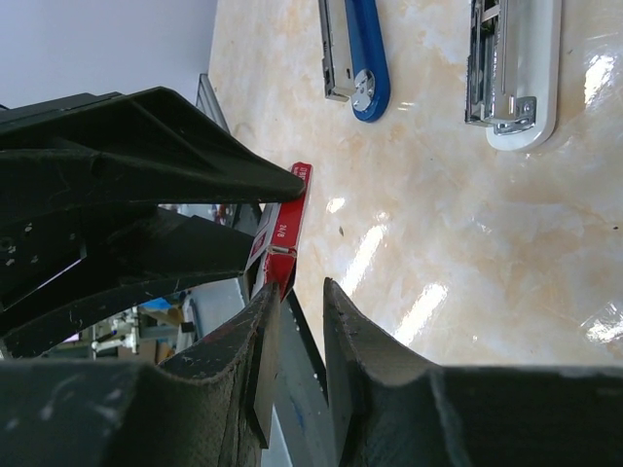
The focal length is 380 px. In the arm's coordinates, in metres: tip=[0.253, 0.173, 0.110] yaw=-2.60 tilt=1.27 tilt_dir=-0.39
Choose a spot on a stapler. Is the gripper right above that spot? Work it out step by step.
Stapler: at (516, 33)
Spot straight below the gripper: (477, 276)
Offset right in the image ≈ 0.038 m
Offset up in the image ≈ 0.102 m
Image right, in the arm's axes = (cos(yaw), sin(yaw)) = (cos(-2.60), sin(-2.60)) = (-0.857, -0.516)
Image up, in the arm's axes = (-sin(yaw), cos(yaw)) = (0.516, -0.857)
Move = offset right * image right + offset up * image up = 0.038 * (-0.857, -0.516) + 0.102 * (0.516, -0.857) = (0.020, -0.107) m
Goal = tip + move = (0.253, 0.173) + (0.020, -0.107) = (0.273, 0.066) m
Distance to move = sqrt(0.020^2 + (-0.107)^2) = 0.109 m
Lined up (within 0.02 m)? 0.109 >= 0.02, so no
